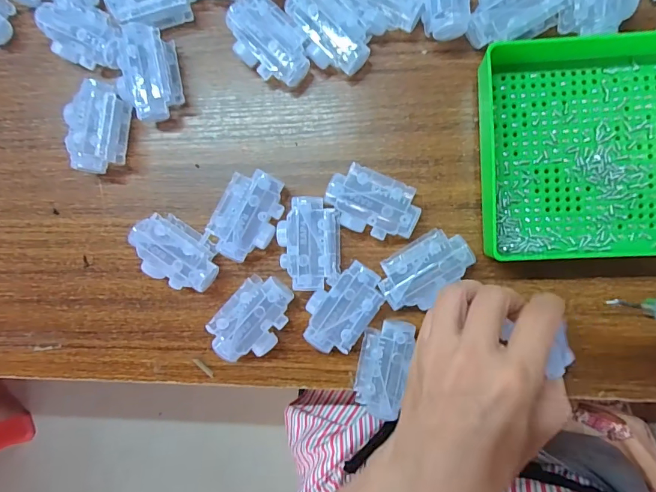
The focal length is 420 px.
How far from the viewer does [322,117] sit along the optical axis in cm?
33.0

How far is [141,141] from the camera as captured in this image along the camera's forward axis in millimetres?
343

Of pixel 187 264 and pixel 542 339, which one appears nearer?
pixel 542 339

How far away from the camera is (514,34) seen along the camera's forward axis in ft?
0.961

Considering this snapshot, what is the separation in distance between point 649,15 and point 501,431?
0.316 m

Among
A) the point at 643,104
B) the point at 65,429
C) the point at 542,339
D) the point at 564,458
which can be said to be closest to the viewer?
the point at 542,339

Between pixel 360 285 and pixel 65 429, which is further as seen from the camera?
pixel 65 429

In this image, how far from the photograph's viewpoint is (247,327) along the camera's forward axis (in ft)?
1.014

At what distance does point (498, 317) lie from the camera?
0.231m

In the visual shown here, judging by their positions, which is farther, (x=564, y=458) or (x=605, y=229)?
(x=564, y=458)

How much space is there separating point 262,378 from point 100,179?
213 millimetres

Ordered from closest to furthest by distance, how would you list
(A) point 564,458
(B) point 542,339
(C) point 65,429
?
(B) point 542,339 < (A) point 564,458 < (C) point 65,429

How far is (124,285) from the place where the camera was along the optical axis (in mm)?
345

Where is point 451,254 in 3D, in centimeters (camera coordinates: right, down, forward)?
(8.8, 0.6, 29.7)

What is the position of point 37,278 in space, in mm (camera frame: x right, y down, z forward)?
(-245, 28, 350)

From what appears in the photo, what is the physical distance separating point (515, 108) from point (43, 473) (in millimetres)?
1397

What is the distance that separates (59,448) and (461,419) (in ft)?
4.216

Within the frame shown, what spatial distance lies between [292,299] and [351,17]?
0.700ft

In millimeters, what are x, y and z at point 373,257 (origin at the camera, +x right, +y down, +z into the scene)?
(36, 9, 330)

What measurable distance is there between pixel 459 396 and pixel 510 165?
7.00 inches

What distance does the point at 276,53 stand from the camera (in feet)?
1.002

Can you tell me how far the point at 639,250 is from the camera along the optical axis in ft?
0.964

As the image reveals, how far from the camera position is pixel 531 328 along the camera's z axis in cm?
22.1
